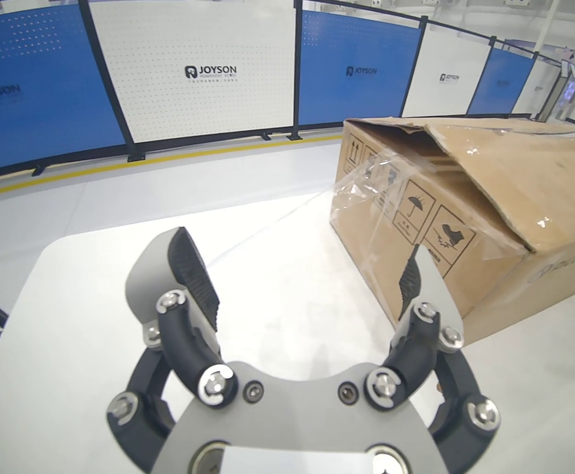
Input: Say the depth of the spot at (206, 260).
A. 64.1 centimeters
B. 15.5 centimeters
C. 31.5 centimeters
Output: C
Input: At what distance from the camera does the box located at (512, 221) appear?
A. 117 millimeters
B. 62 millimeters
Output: A
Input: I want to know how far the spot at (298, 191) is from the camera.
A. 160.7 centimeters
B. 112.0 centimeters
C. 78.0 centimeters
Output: A
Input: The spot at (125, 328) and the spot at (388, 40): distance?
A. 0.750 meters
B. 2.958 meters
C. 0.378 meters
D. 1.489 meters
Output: B
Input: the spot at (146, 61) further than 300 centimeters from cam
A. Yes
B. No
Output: B
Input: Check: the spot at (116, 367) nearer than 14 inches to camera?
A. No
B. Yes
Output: B
